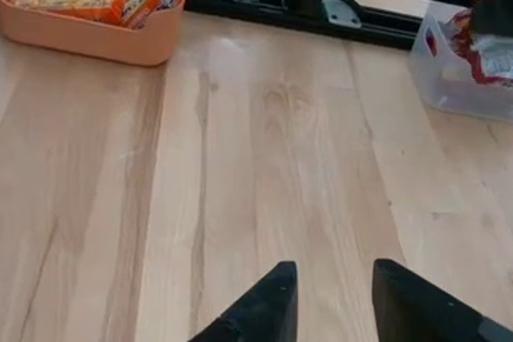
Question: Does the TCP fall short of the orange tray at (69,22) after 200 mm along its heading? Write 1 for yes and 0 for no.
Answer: 1

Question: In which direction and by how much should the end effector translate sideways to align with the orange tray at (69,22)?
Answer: Something like 23.0 cm left.

